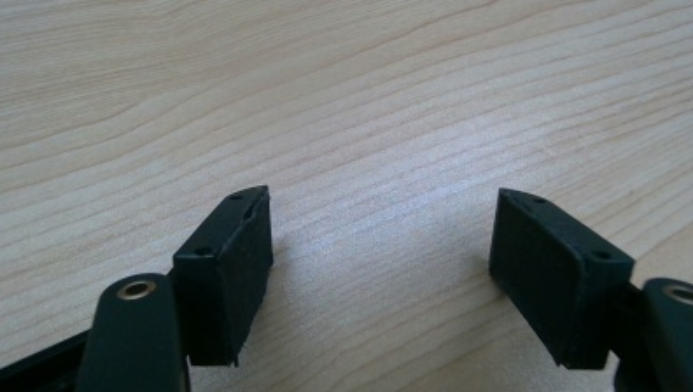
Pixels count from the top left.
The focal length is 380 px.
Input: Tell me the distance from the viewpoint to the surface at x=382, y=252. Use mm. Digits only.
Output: 108
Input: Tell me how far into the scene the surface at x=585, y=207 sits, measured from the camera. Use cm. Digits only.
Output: 11.6
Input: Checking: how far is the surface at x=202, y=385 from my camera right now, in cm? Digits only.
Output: 9.1
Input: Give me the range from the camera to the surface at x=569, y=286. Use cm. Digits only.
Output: 6.7
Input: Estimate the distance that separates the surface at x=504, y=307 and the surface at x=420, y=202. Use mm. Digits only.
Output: 37
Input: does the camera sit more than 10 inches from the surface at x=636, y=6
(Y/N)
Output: N
